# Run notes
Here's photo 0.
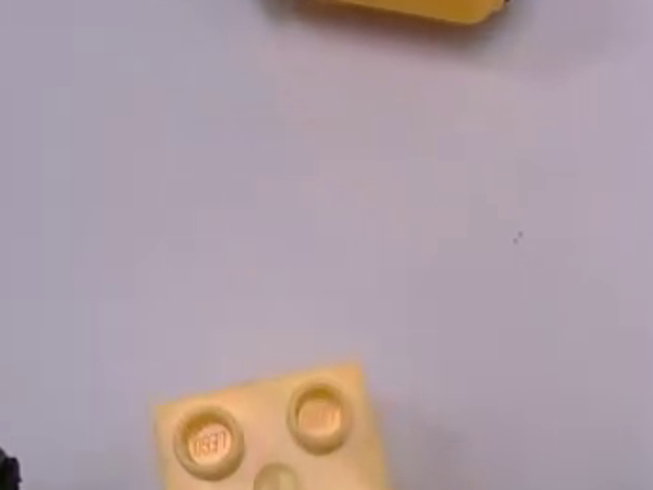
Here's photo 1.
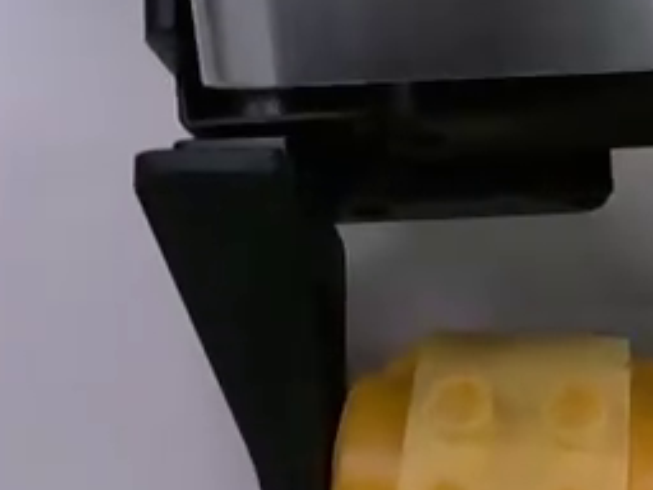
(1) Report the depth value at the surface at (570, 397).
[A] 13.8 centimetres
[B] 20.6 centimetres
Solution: [A]
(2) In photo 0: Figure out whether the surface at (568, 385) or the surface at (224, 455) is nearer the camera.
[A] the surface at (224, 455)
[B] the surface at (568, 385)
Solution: [A]
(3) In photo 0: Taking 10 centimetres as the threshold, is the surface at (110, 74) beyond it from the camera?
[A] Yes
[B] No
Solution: [A]
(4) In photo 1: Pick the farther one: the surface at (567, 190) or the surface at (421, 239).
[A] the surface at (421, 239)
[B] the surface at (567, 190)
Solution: [A]
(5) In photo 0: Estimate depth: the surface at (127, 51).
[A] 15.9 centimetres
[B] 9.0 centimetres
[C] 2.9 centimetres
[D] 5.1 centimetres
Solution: [A]
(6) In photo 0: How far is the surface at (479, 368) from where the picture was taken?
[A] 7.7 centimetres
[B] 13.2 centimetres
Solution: [B]
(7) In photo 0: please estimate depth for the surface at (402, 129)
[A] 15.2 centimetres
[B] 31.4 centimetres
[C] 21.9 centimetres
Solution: [A]
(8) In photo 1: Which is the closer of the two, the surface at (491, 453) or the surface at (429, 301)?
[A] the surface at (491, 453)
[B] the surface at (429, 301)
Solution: [A]
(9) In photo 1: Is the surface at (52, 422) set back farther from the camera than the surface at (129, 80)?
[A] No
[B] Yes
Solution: [A]
